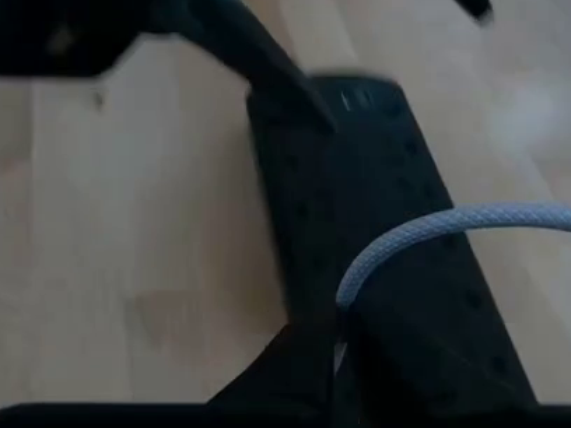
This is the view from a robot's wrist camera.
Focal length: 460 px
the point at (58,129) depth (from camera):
27.2 cm.
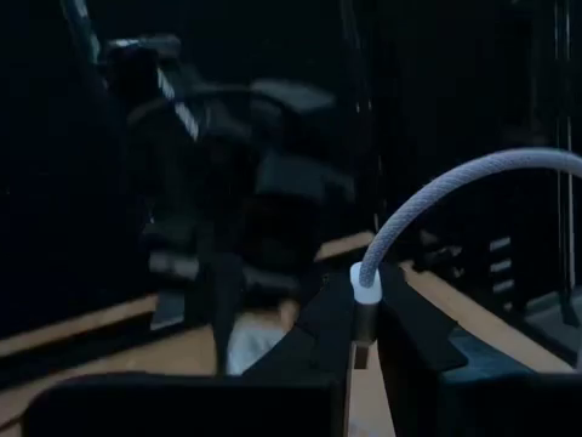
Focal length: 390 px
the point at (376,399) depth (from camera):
39.0 cm.
